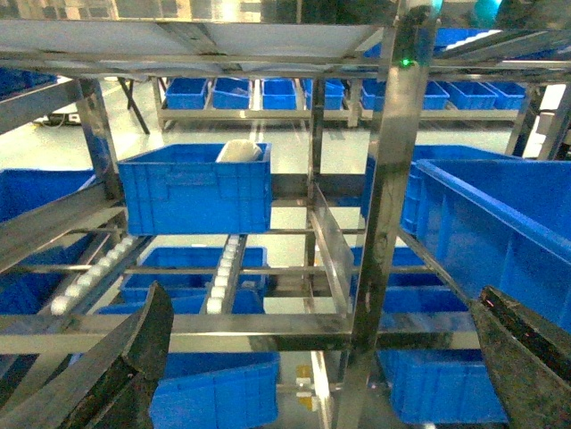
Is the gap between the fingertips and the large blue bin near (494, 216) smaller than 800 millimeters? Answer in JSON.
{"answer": true}
